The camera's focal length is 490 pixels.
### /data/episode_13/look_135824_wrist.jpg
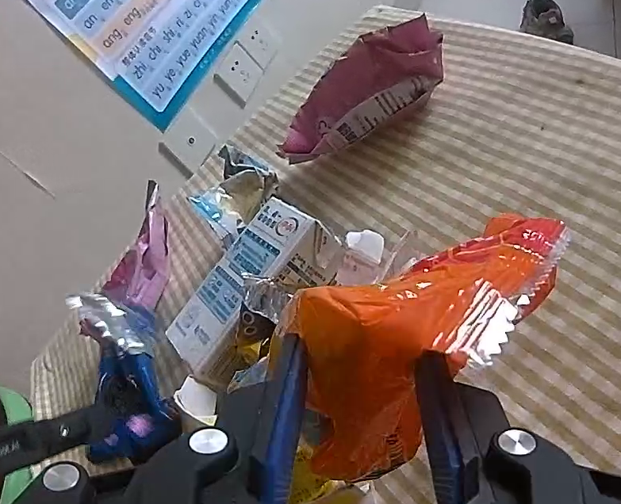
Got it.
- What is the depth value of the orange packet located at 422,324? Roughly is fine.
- 114 mm
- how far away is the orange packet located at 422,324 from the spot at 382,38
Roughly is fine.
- 249 mm
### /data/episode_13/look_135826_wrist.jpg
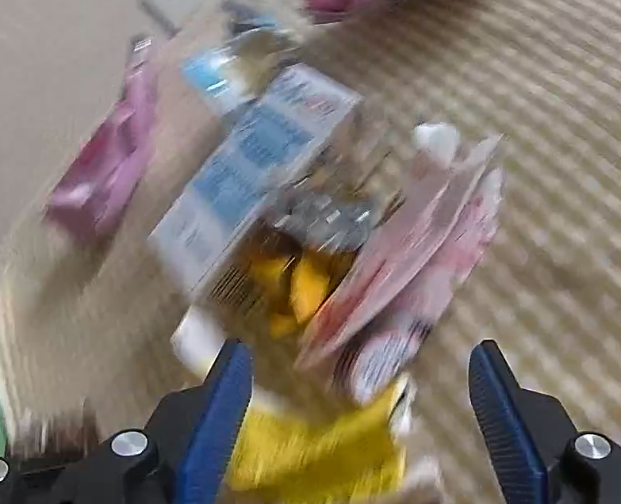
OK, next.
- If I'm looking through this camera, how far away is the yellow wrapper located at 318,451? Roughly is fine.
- 148 mm
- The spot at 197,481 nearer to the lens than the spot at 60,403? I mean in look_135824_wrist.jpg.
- yep
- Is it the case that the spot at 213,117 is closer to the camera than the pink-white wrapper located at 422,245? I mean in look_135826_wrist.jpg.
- nope
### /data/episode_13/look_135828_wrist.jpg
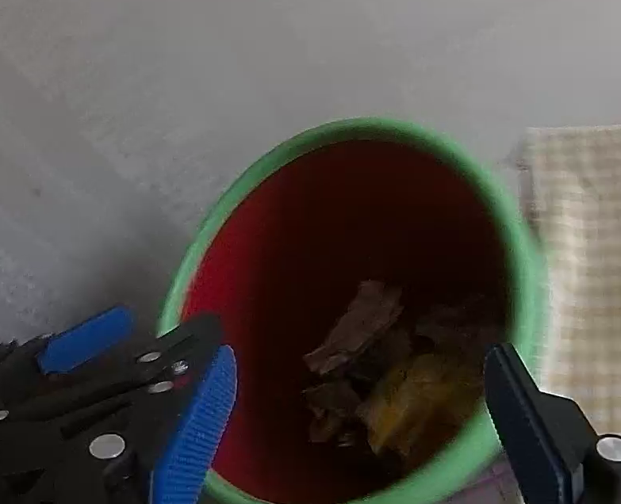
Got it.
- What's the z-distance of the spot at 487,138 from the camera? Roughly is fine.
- 498 mm
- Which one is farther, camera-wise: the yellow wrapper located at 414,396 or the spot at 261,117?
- the spot at 261,117
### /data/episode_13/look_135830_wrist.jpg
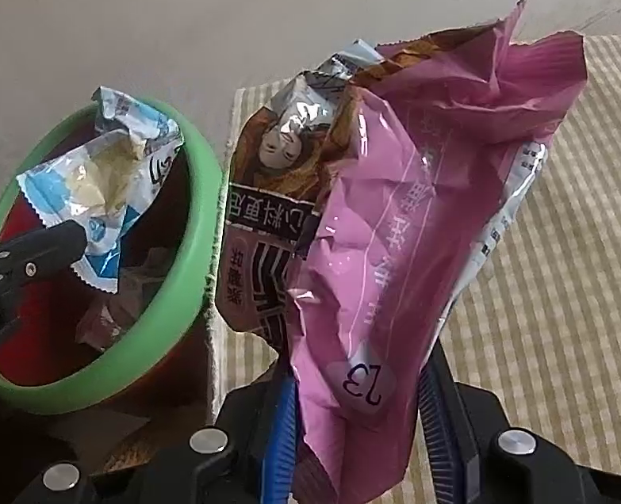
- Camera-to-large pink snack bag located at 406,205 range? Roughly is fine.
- 101 mm
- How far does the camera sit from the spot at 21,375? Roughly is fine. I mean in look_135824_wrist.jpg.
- 605 mm
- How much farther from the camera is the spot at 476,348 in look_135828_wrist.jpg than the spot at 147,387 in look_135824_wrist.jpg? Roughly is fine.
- 150 mm
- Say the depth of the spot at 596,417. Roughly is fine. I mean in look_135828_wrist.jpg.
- 190 mm
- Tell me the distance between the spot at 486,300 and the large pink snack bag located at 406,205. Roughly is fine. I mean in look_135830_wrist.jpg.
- 166 mm
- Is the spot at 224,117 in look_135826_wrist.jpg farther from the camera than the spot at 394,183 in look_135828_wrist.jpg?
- nope
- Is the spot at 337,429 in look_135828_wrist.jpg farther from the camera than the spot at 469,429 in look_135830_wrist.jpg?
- yep
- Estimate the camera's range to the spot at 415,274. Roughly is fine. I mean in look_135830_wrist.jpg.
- 102 mm
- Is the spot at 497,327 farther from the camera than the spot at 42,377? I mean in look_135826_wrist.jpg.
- nope
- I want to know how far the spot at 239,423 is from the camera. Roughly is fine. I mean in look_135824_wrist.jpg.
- 87 mm
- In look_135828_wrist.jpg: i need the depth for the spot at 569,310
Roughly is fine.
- 220 mm
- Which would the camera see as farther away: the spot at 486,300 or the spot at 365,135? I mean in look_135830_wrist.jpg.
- the spot at 486,300
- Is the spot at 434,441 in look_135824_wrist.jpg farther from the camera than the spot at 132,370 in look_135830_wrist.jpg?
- nope
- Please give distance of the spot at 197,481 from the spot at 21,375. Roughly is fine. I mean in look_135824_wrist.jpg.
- 689 mm
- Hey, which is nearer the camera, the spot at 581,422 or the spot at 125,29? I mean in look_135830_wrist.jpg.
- the spot at 581,422
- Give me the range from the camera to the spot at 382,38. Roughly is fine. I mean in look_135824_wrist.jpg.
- 302 mm
